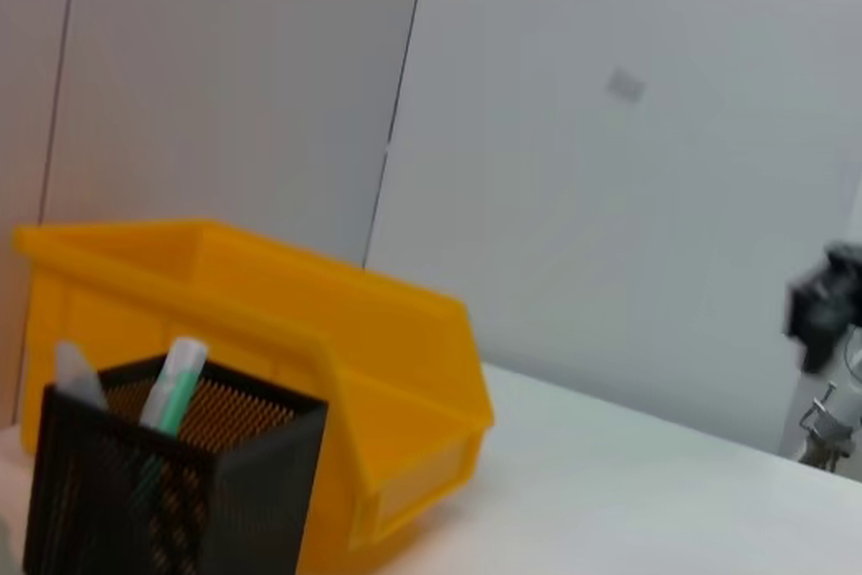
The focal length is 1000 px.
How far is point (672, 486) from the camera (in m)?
0.700
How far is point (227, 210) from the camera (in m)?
0.695
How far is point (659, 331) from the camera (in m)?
0.881
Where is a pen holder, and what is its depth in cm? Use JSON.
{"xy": [159, 532], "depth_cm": 33.7}
